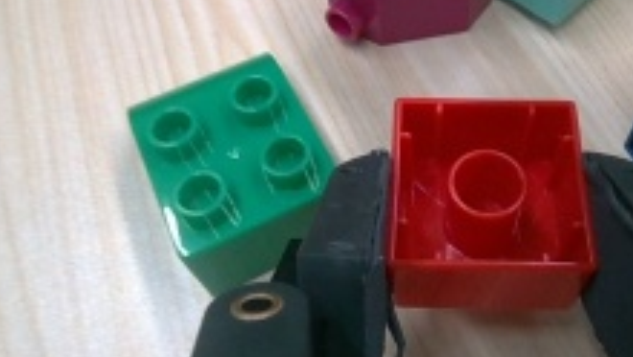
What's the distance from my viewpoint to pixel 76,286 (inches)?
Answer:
5.3 in.
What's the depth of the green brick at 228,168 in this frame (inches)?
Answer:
4.8 in.
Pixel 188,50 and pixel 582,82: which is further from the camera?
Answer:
Pixel 188,50.
